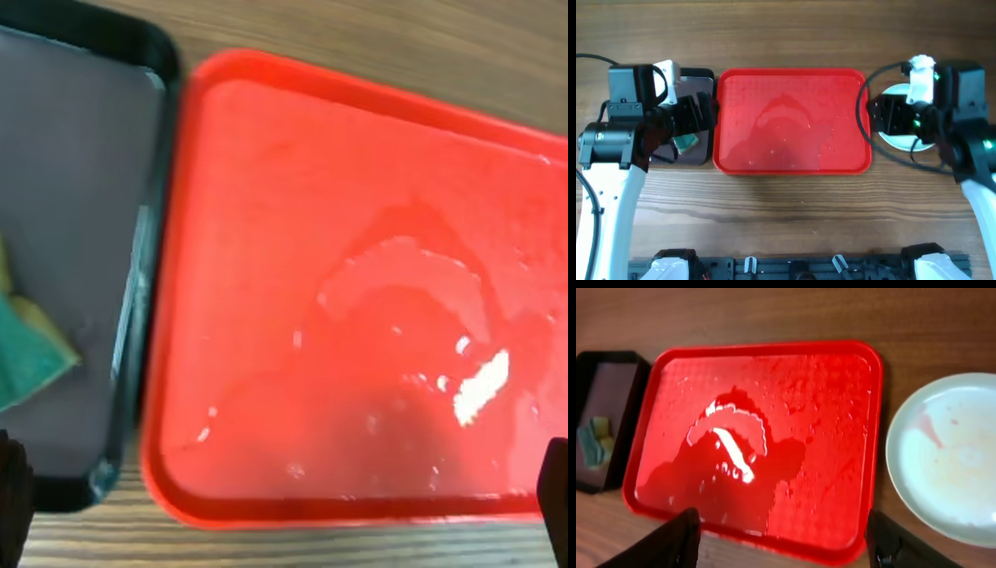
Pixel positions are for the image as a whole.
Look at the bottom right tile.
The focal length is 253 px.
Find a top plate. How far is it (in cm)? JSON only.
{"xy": [968, 459], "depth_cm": 28.6}
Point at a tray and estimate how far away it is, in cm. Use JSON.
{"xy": [769, 436], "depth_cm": 37.9}
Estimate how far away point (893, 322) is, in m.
0.360
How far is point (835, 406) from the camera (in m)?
0.358
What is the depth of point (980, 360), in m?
0.314
